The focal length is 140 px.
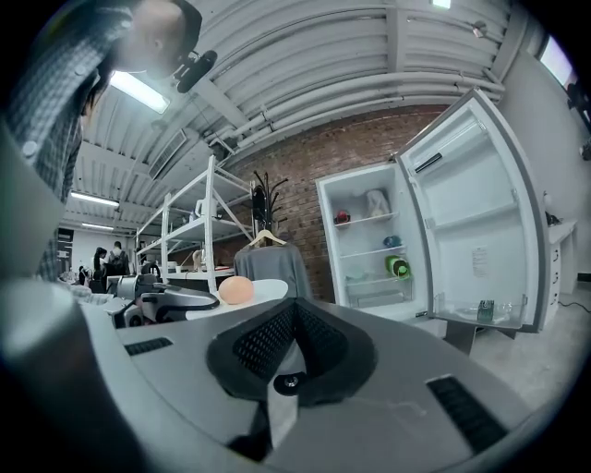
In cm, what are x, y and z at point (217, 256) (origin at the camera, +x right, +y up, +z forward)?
(-112.7, -33.4, 183.5)

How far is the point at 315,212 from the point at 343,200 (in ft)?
1.215

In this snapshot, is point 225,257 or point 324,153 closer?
point 324,153

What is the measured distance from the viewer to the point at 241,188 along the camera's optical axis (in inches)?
56.36

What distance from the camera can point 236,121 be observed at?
1350mm

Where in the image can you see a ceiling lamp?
(139, 90)

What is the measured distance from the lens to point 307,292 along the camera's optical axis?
0.834m

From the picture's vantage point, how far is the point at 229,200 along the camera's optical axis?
1.644 meters

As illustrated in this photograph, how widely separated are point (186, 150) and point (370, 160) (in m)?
2.304

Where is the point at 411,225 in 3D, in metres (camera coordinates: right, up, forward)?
(0.591, 0.036, 0.604)

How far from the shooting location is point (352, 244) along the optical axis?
1.067 m

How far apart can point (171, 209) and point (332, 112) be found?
7.439ft

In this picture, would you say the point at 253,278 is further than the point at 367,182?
Yes

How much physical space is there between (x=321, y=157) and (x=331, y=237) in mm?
1052

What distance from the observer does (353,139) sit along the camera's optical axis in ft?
4.090

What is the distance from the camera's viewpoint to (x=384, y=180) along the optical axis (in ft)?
2.475

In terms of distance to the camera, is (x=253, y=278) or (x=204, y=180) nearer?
(x=253, y=278)

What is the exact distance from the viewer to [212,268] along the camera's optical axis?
902 millimetres
